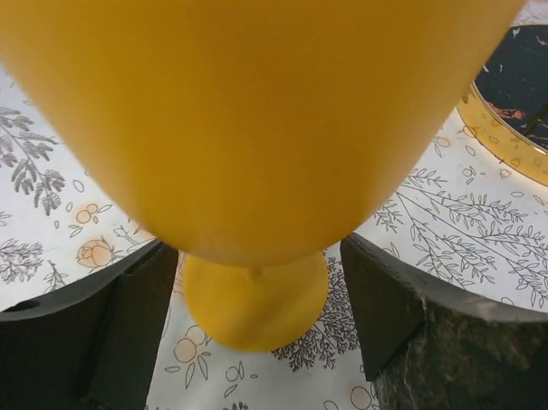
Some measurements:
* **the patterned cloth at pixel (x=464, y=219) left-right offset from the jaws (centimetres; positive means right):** 11.8
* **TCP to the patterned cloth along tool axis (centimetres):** 3.9
